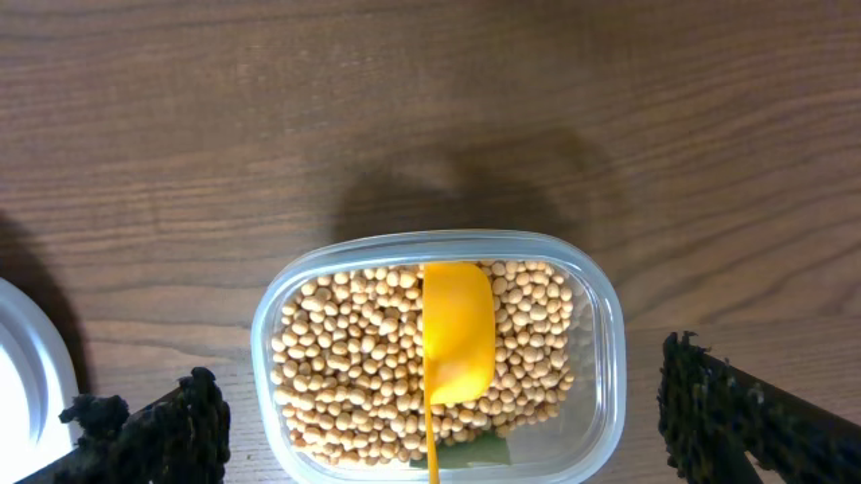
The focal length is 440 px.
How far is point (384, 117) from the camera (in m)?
0.245
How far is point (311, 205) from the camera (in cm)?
25.4
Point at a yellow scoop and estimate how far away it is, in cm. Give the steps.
Location: (458, 330)
Opposite edges: (424, 373), (494, 372)
Size in the image = sqrt((494 - 424)^2 + (373 - 372)^2) = 70 px
Actual size ≈ 3.2 cm
Distance from the camera = focal length * actual size / size in the image = 440 * 3.2 / 70 = 20.1 cm
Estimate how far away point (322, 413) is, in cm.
20.0
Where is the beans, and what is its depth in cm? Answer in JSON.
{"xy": [349, 351], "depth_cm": 20.1}
